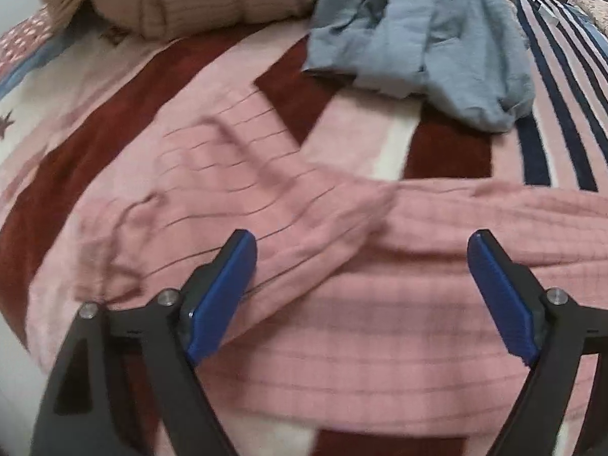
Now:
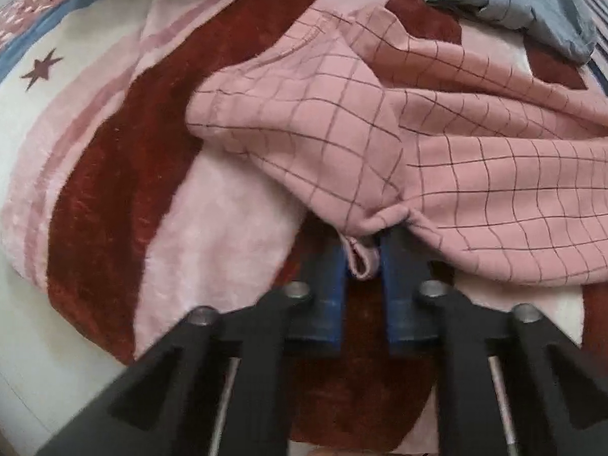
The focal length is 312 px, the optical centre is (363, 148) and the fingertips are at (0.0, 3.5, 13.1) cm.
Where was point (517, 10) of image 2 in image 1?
[395, 79]
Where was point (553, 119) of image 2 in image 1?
[361, 243]
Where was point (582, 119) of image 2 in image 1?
[395, 246]
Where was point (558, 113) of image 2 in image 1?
[374, 235]
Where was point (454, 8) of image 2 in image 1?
[336, 77]
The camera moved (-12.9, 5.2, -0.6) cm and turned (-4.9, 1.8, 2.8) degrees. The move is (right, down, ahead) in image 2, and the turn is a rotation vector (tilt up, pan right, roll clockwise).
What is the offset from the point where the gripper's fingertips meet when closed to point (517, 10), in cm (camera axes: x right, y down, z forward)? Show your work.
Match in image 1: (395, 79)
Lens distortion: too large to triangulate
Estimated depth: about 25.0 cm
Right of the camera: about 14.7 cm
Down from the camera: about -13.1 cm
Offset = (right, down, depth) - fingertips = (14.7, -13.1, 25.0) - (0.0, 3.5, 13.1) = (14.7, -16.6, 11.9) cm
Is that point where the fingertips would close? no
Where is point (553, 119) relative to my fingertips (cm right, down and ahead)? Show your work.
Match in image 1: (361, 243)
Lens distortion: too large to triangulate
Estimated depth: about 16.5 cm
Right of the camera: about 11.7 cm
Down from the camera: about -1.7 cm
Offset = (right, down, depth) - fingertips = (11.7, -1.7, 16.5) - (0.0, 3.5, 13.1) = (11.7, -5.2, 3.4) cm
Is that point where the fingertips would close? no
